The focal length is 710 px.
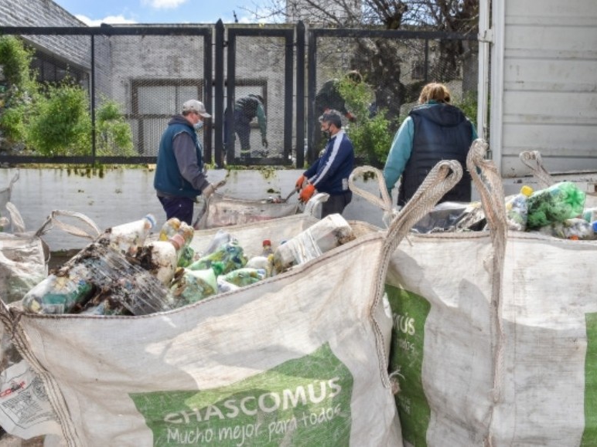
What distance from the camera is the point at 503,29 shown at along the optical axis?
6.27 meters

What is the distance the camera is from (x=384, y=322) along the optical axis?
2.14 m

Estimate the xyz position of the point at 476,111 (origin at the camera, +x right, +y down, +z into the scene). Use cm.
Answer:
(187, -118, 752)

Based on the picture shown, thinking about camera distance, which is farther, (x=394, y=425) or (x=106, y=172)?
(x=106, y=172)

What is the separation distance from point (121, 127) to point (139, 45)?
0.91m

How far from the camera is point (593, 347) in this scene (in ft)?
6.27

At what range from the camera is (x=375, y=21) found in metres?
11.7

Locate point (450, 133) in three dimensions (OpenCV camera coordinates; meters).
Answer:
(1.05, -0.62, 4.94)

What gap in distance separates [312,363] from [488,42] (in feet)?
17.6

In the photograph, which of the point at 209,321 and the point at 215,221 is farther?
the point at 215,221

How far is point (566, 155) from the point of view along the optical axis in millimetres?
6432

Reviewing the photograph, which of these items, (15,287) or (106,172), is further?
(106,172)

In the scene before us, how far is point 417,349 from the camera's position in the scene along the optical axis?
2.12m

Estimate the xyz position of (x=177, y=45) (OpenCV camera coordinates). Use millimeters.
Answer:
(-1297, -1907, 7655)

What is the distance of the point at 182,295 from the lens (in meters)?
2.03

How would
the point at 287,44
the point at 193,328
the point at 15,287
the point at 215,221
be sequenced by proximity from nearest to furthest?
the point at 193,328
the point at 15,287
the point at 215,221
the point at 287,44

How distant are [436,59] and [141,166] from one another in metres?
3.37

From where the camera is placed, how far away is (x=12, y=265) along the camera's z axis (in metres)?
2.81

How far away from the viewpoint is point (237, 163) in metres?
7.63

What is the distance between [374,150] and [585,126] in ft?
6.97

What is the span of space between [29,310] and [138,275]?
0.99ft

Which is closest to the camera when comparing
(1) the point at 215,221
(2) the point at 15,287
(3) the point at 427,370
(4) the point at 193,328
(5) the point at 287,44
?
(4) the point at 193,328

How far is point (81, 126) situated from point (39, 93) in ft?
2.17
